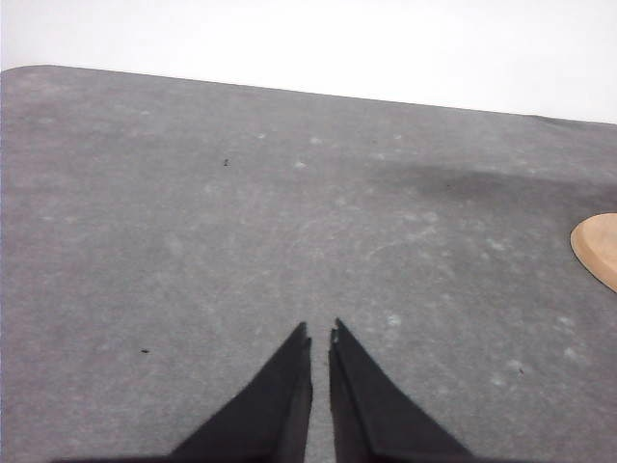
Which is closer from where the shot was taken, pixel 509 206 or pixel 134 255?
pixel 134 255

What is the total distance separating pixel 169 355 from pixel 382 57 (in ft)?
1.859

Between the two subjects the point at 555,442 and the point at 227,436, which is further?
the point at 555,442

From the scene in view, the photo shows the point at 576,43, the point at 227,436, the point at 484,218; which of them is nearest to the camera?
the point at 227,436

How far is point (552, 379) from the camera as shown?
26.4cm

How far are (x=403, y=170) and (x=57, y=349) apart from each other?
0.370 metres

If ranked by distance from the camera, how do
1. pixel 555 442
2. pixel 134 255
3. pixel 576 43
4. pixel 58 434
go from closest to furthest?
pixel 58 434 → pixel 555 442 → pixel 134 255 → pixel 576 43

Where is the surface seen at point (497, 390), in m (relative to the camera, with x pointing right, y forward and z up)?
(0.102, 0.253, -0.092)

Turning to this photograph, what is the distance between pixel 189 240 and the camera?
13.25 inches

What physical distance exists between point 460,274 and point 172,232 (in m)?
0.227

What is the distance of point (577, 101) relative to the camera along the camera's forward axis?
2.345 feet

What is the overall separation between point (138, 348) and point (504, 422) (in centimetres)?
20.5

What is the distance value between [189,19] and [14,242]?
448mm

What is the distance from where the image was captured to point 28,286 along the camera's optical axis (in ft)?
0.909

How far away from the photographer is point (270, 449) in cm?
7.0

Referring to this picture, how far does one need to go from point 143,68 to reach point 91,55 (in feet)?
0.245

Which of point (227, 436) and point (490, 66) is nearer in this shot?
point (227, 436)

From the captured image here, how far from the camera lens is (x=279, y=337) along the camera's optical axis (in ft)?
0.873

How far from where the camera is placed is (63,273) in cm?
29.0

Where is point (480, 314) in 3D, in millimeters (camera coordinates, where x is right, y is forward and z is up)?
(111, 305, -58)

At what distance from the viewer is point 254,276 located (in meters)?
0.311

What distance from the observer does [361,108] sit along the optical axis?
0.661m

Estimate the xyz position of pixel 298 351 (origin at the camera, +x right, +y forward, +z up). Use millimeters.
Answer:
(-5, 106, -29)
